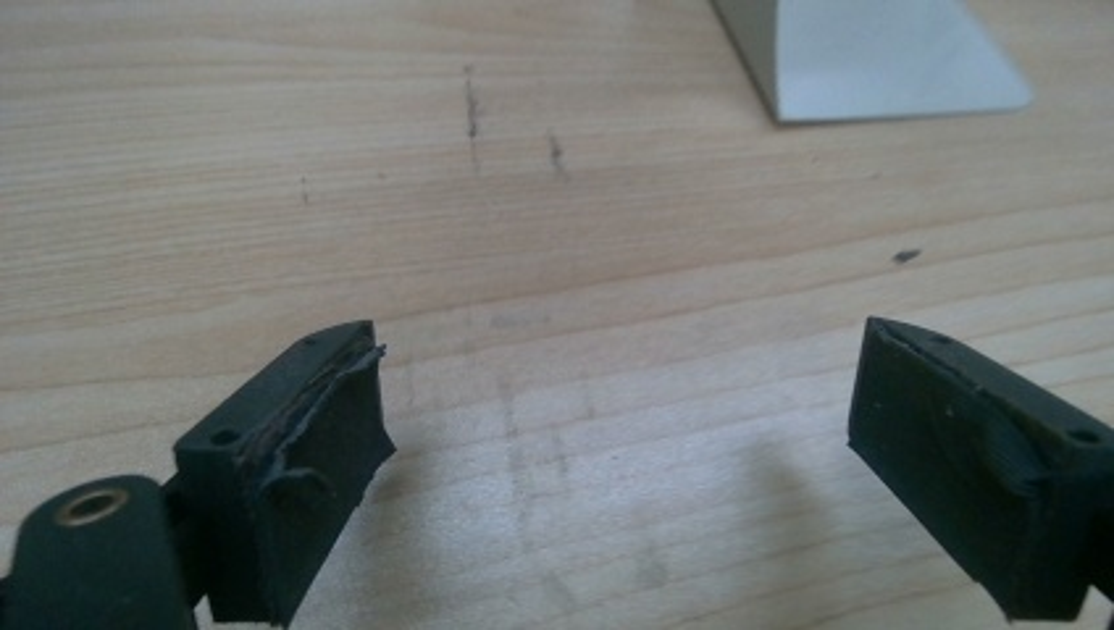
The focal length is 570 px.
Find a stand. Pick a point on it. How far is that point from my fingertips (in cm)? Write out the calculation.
Where the fingertips would meet: pixel (606, 353), depth ≈ 11.4 cm
Stand: pixel (876, 59), depth ≈ 17.7 cm
Ahead = object depth - fingertip depth = 17.7 - 11.4 = 6.3 cm
Right of the fingertips ≈ 9.0 cm
Down from the fingertips ≈ -8.8 cm
Distance = sqrt(ahead^2 + right^2 + down^2) = sqrt(6.3^2 + 9.0^2 + (-8.8)^2) = 14.1 cm
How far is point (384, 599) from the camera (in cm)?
10.0
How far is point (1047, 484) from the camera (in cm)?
6.1
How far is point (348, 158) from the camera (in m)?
0.151
